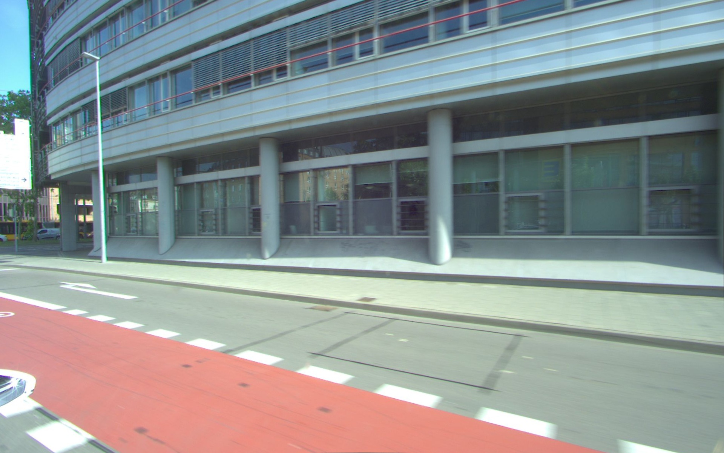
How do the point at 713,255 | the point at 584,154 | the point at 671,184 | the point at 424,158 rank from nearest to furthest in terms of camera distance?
the point at 713,255
the point at 671,184
the point at 584,154
the point at 424,158

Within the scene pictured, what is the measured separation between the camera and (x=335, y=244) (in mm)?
11734

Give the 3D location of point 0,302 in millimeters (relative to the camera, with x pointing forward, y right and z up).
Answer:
(7959, -7777, -1419)

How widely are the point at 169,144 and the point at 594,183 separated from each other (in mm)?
14431

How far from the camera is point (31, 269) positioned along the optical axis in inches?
580

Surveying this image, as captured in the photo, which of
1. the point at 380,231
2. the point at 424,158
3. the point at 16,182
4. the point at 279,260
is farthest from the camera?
the point at 16,182

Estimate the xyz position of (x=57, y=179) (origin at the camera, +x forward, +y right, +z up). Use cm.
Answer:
(2554, -2105, 358)

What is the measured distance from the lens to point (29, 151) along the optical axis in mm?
21715

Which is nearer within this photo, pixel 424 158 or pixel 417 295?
pixel 417 295

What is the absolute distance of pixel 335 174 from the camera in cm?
1356

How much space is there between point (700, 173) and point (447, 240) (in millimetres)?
5614

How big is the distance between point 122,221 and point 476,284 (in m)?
18.9

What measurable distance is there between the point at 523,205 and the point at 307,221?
680 centimetres

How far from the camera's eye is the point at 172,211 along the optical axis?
15.7 m

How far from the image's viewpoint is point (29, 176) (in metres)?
21.7

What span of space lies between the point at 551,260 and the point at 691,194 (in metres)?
3.23

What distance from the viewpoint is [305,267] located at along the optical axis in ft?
37.9

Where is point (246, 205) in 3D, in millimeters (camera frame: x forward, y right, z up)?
(14075, -4418, 1014)

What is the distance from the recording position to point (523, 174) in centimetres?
971

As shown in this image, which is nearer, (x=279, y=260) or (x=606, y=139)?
(x=606, y=139)

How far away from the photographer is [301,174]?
13101mm

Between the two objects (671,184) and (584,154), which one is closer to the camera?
(671,184)

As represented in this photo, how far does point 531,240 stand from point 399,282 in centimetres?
344
